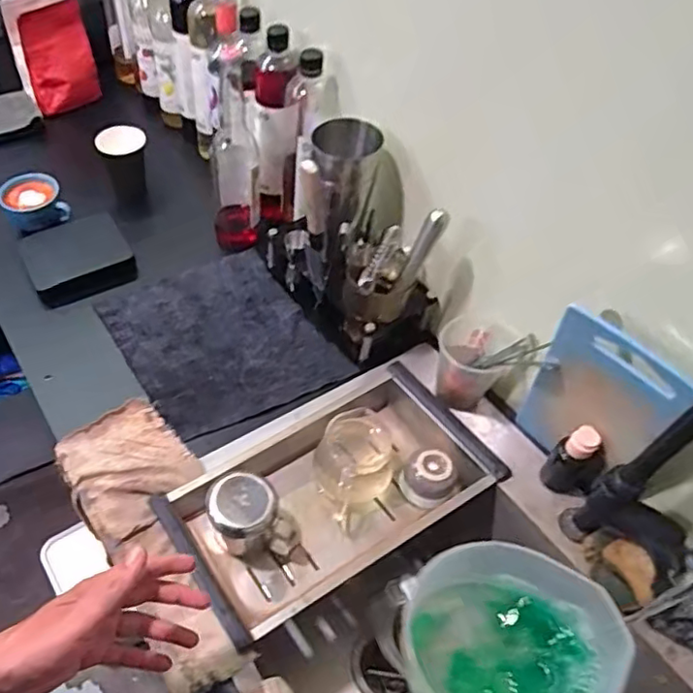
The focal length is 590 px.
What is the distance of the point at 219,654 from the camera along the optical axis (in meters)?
0.56

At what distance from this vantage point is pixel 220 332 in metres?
0.85

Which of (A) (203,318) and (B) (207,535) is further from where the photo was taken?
(A) (203,318)

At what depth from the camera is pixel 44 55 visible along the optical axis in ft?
3.67

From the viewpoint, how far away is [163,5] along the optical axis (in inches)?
41.51

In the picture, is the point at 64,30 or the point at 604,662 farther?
the point at 64,30

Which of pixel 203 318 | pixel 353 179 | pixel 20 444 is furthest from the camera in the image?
pixel 20 444

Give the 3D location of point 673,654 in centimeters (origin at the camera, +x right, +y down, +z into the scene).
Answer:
(31.7, 31.0, 62.7)

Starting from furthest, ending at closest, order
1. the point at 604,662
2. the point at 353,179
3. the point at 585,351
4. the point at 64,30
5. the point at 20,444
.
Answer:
1. the point at 20,444
2. the point at 64,30
3. the point at 353,179
4. the point at 585,351
5. the point at 604,662

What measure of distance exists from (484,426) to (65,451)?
1.734 ft

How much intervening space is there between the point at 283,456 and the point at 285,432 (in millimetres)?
31

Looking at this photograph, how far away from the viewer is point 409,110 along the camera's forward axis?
1.00m

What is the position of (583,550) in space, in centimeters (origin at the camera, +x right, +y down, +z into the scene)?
(24.7, 22.3, 67.2)

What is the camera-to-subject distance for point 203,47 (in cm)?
96.9

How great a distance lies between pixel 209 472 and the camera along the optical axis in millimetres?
695

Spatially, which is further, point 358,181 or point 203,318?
point 203,318

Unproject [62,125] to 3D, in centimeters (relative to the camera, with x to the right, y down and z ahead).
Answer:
(-57.3, -43.9, 116.4)

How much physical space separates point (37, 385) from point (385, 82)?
70.4cm

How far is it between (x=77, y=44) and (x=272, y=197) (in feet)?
1.72

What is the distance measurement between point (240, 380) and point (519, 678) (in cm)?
48.5

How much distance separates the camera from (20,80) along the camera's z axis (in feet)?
4.04

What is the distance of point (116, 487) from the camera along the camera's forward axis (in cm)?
66.6

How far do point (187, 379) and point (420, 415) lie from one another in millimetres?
324
